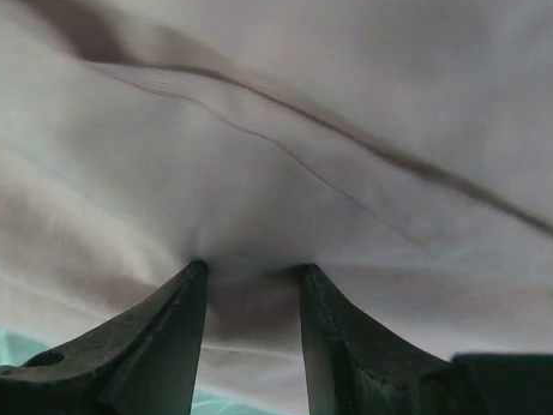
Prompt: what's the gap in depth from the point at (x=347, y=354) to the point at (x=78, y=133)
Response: about 43 millimetres

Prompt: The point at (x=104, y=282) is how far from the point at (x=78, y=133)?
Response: about 54 millimetres

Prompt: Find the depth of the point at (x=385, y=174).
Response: about 126 millimetres

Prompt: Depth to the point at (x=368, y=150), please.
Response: about 123 millimetres

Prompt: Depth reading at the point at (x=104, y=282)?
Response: about 152 millimetres

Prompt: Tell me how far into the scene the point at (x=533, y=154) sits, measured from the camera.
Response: about 123 millimetres

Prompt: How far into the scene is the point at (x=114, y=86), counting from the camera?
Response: about 115 millimetres

